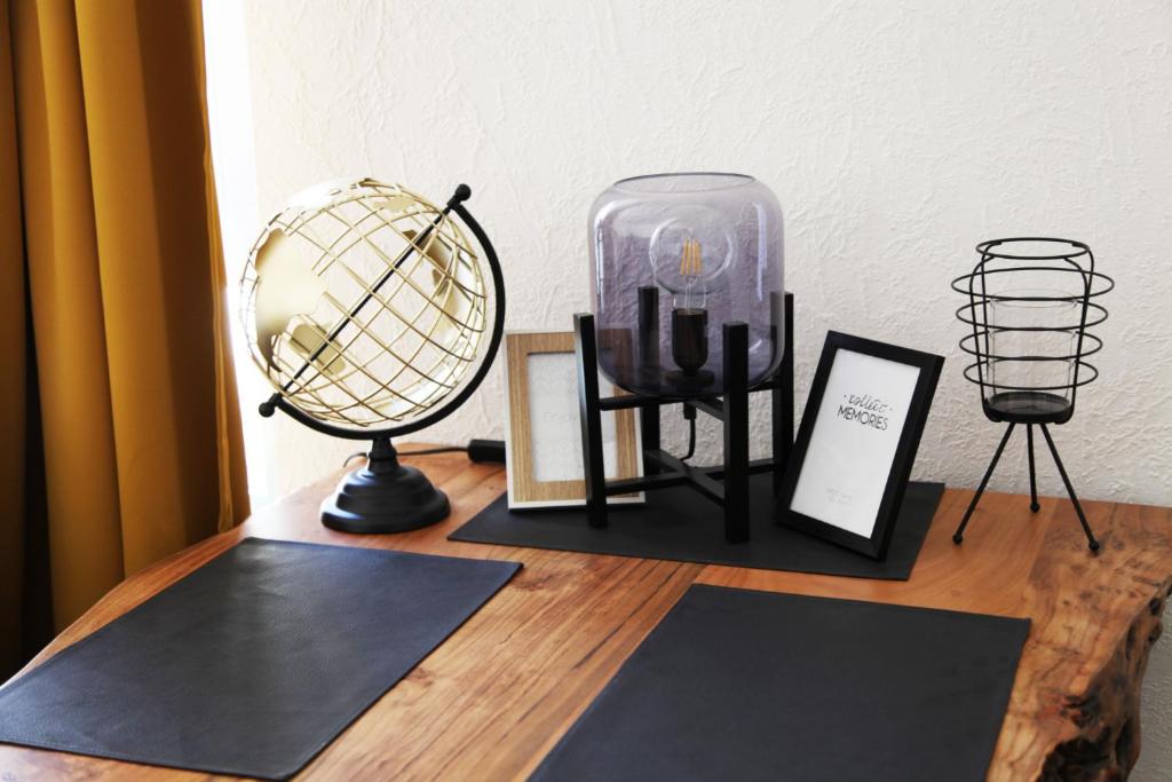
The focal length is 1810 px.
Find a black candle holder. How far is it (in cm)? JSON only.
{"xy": [1031, 342], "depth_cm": 161.5}
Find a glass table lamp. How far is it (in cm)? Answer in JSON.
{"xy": [687, 328], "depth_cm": 164.4}
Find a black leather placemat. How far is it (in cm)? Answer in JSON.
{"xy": [704, 531], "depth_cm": 168.4}
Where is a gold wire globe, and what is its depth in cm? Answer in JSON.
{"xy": [363, 305], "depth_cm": 180.4}
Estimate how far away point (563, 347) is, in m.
1.774
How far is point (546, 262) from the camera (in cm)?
193.2
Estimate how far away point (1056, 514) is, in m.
1.690
